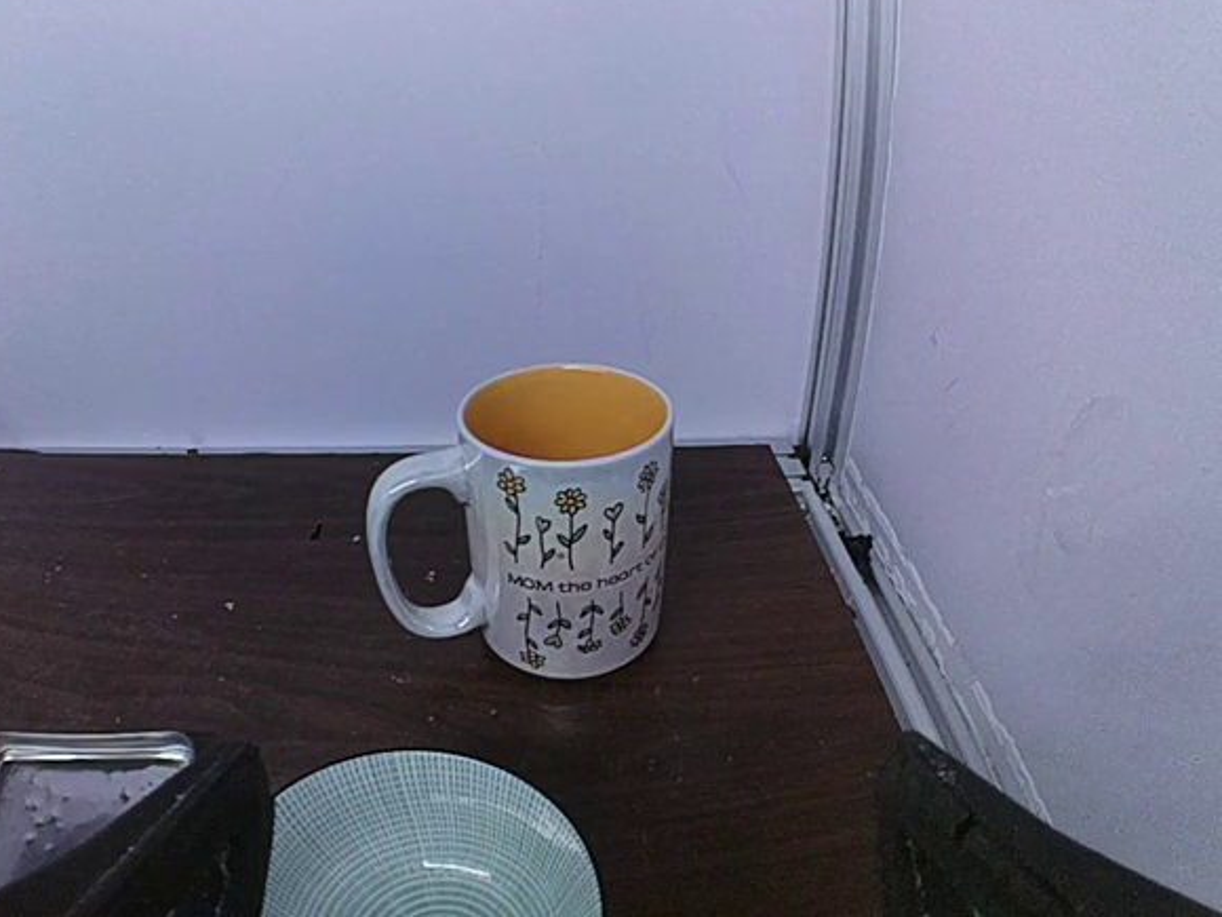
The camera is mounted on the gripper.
Q1. Hey, how wide's the flowered mug?
a) 0.072 m b) 0.117 m
A1. b

Q2. I'm wondering how far the teal bowl at 405,833 is from the flowered mug at 555,469.
a) 0.227 m b) 0.137 m c) 0.083 m
A2. b

Q3. What's the depth of the teal bowl in this frame?
a) 0.135 m b) 0.205 m
A3. b

